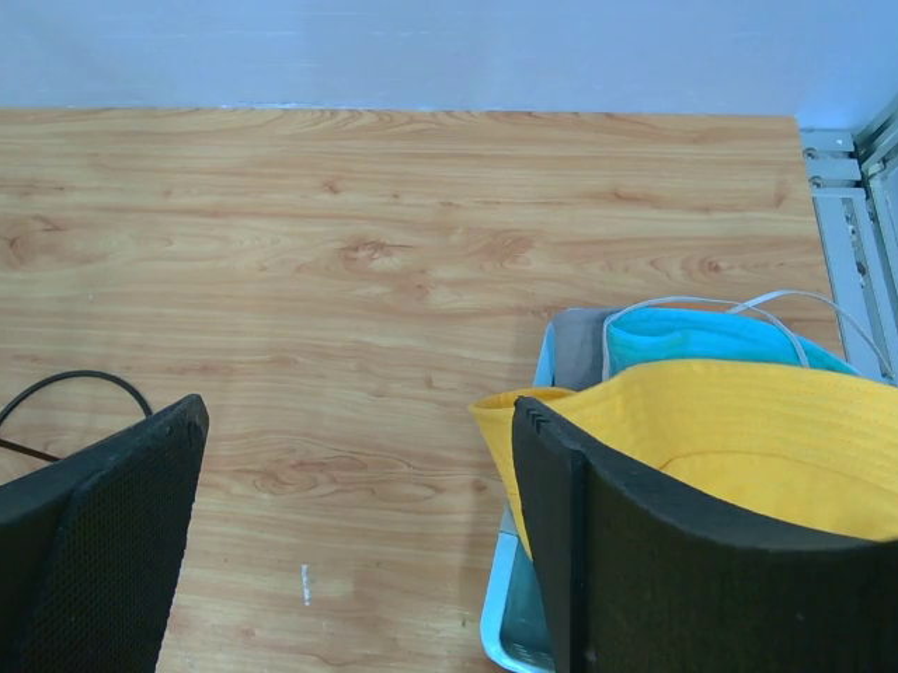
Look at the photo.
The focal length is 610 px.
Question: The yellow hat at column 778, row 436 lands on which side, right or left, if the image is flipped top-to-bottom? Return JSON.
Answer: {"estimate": "right"}

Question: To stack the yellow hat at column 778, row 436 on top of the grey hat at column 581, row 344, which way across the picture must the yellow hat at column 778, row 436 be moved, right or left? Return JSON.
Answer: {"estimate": "left"}

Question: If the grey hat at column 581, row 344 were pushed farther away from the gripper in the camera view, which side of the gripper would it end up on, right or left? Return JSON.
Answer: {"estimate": "right"}

